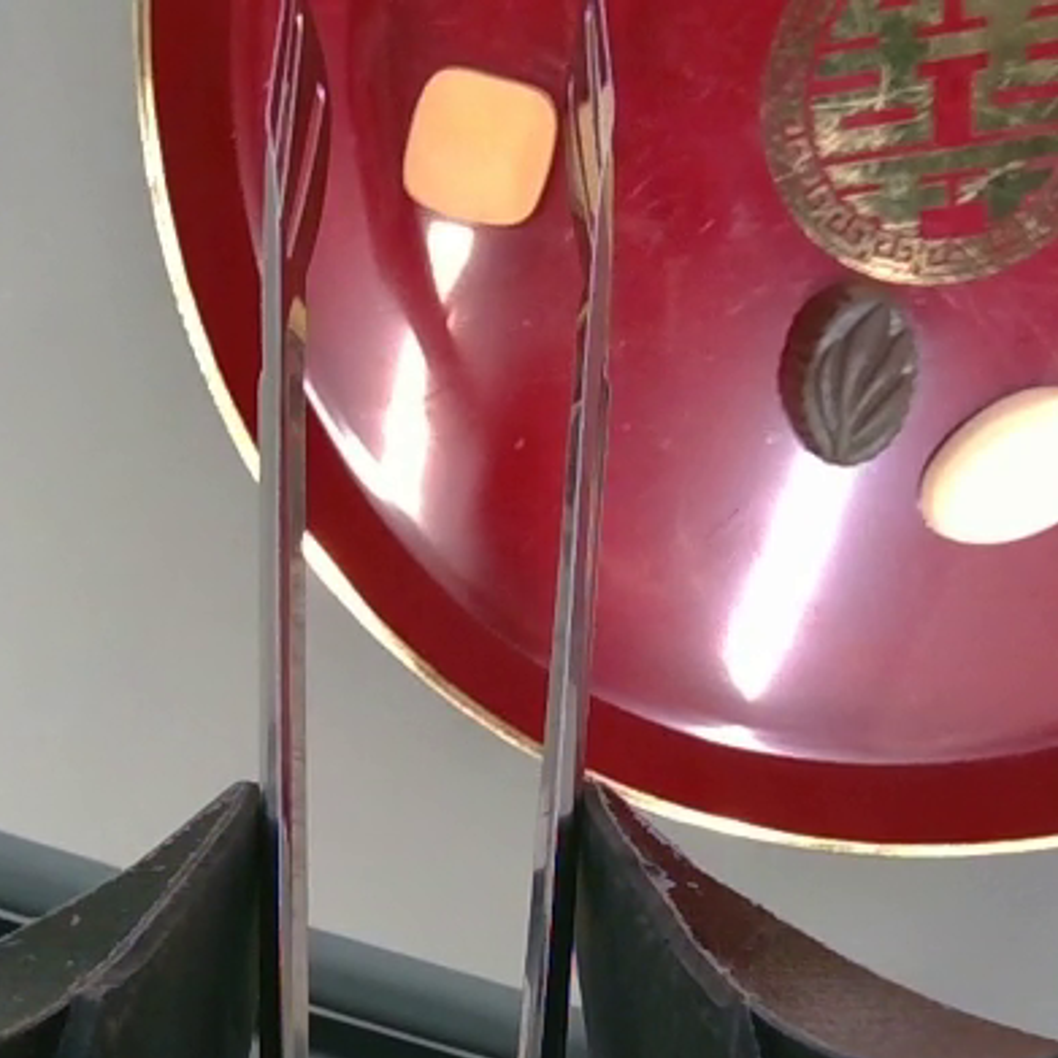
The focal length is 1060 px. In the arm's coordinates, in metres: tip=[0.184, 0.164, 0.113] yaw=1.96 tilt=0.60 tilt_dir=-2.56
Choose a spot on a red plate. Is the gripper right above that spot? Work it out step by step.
Red plate: pixel (829, 675)
Where the gripper would land: (479, 630)
Offset right in the image ≈ 0.080 m
Offset up in the image ≈ -0.009 m
Image right, in the arm's axes = (cos(yaw), sin(yaw)) = (cos(1.96), sin(1.96)) = (-0.379, 0.925)
Image up, in the arm's axes = (-sin(yaw), cos(yaw)) = (-0.925, -0.379)
Move = offset right × image right + offset up × image up = 0.080 × (-0.379, 0.925) + (-0.009) × (-0.925, -0.379) = (-0.022, 0.077) m
New position = tip + move = (0.184, 0.164) + (-0.022, 0.077) = (0.162, 0.241) m
Length of the move = √((-0.022)² + 0.077²) = 0.080 m
Lined up (within 0.02 m)? 0.080 ≥ 0.02, so no
